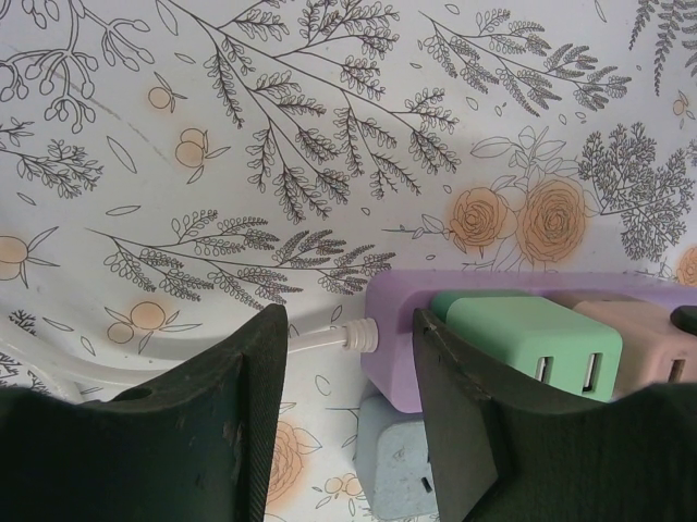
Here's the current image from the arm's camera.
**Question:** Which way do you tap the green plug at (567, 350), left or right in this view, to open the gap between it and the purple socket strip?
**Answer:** Right.

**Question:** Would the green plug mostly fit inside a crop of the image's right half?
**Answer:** Yes.

